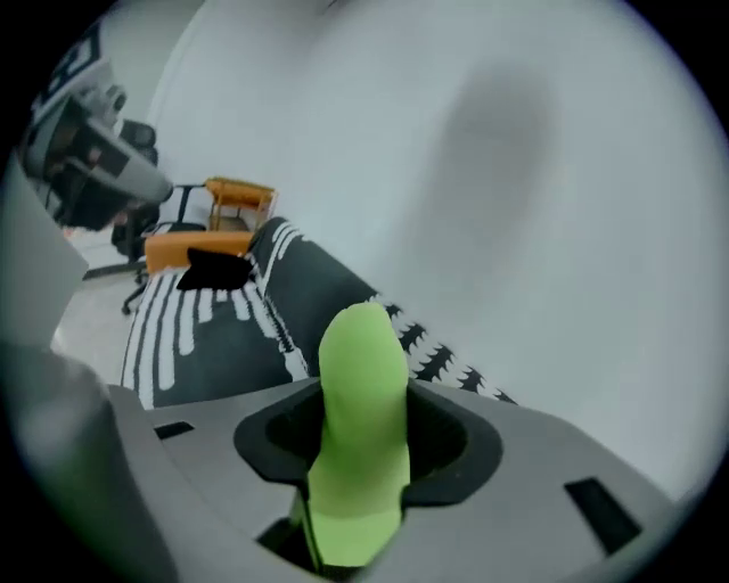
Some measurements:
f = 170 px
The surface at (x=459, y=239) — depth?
10.8 in
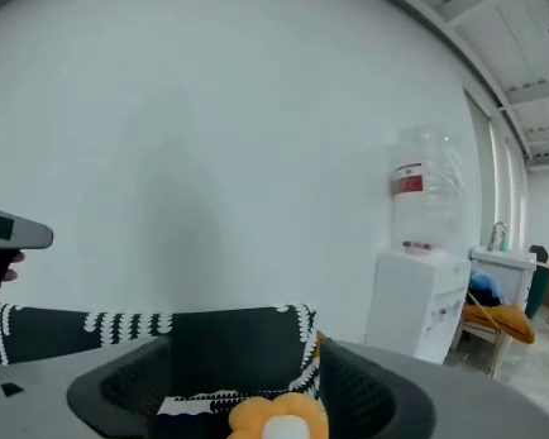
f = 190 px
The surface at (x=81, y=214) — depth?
17.8 in
